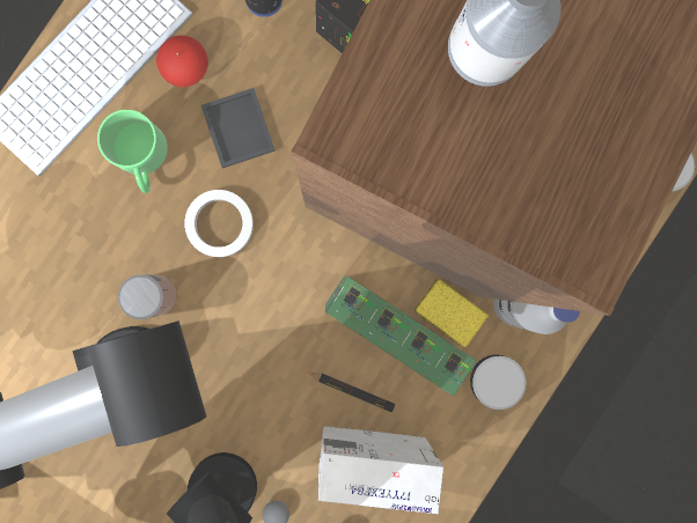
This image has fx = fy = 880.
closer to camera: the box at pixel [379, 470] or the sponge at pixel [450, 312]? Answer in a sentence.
I'd say the box.
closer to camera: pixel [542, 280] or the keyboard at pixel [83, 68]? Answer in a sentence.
I'd say pixel [542, 280].
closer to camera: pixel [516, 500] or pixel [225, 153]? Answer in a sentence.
I'd say pixel [225, 153].
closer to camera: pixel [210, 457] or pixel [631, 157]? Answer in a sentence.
I'd say pixel [631, 157].
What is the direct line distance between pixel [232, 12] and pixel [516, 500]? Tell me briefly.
Roughly 1.37 meters in a straight line.
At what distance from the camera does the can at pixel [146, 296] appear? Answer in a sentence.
It's roughly 1.29 meters from the lens.
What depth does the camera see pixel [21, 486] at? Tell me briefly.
Approximately 1.40 meters.
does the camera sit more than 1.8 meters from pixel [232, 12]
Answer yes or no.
no
